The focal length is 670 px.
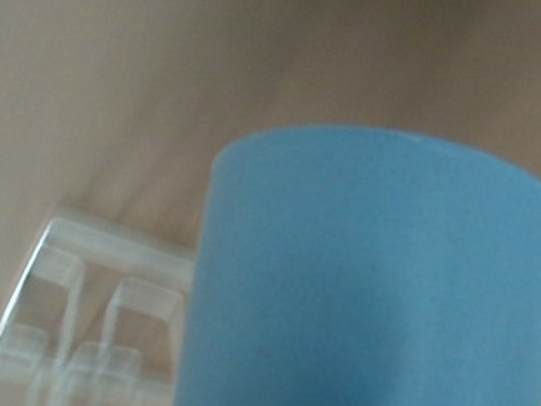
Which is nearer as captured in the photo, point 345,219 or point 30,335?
point 345,219

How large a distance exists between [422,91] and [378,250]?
30.9 cm

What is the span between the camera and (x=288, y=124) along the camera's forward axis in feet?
1.30

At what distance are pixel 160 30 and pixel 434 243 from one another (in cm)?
29.2

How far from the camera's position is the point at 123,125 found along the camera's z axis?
1.295ft

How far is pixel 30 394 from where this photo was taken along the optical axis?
1.710 feet

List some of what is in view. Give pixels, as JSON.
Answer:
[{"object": "white wire rack", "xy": [73, 365]}]

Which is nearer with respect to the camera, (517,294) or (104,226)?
(517,294)

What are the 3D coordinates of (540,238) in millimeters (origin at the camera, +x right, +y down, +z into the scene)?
(44, 6, 106)

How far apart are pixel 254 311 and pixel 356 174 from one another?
0.085 feet

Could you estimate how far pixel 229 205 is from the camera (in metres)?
0.11

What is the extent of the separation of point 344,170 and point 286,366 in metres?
0.03

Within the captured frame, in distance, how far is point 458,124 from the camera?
402 millimetres

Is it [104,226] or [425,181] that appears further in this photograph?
[104,226]

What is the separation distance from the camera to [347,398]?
0.10 meters

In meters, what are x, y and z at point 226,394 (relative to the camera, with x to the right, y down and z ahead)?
(-0.007, 0.030, 0.104)

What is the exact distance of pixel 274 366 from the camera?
0.10 metres

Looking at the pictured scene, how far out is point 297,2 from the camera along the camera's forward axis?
1.169 ft
